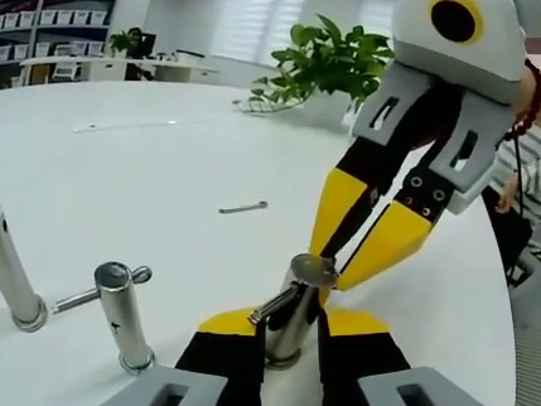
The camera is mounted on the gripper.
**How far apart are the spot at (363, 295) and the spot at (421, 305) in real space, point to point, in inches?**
Close to 2 inches.

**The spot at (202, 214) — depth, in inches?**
It's roughly 9 inches from the lens.

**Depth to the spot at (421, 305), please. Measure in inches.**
7 inches, roughly.

